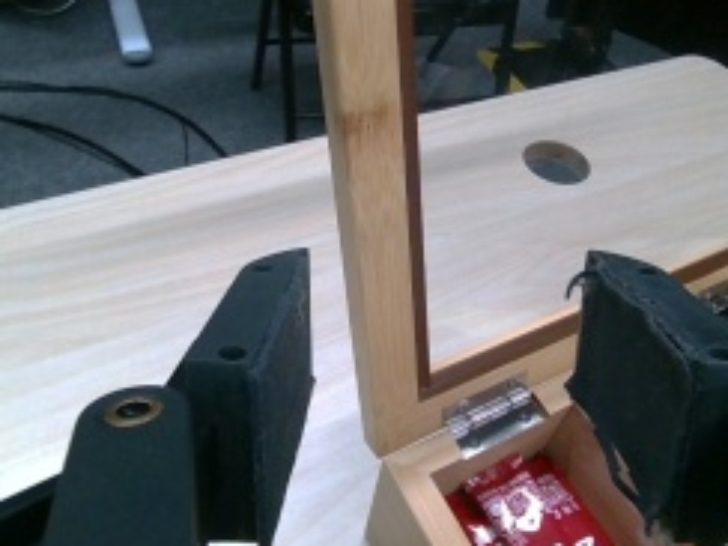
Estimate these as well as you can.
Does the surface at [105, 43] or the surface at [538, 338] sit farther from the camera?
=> The surface at [105, 43]
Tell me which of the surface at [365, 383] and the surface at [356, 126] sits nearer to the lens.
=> The surface at [356, 126]
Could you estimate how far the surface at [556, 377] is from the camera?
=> 255 millimetres
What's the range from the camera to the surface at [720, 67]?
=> 247 millimetres
